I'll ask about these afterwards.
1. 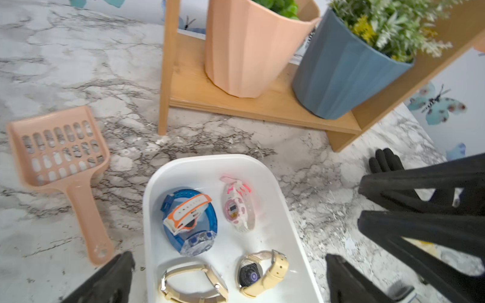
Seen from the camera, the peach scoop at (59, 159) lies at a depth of 24.1 cm.
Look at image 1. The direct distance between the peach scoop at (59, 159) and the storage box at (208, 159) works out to 18.9 cm.
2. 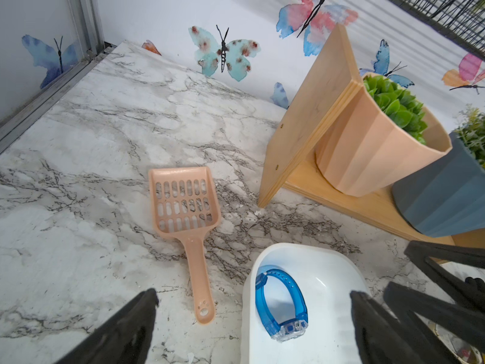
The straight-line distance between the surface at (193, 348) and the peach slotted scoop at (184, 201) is 17.0 cm.
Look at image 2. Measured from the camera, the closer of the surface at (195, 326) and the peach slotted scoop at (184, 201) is the surface at (195, 326).
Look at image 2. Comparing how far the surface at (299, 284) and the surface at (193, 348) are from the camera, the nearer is the surface at (193, 348).
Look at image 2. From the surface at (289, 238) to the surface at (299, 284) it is 6.8 cm.
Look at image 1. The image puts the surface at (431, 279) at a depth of 10.2 cm.
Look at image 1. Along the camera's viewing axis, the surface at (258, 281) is 21.4 cm out.
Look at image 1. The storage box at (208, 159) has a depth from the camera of 24.8 cm.
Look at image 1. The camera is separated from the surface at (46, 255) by 19.5 cm.
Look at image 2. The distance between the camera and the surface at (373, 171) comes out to 25.3 cm.
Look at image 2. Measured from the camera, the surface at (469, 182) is 24.6 cm away.
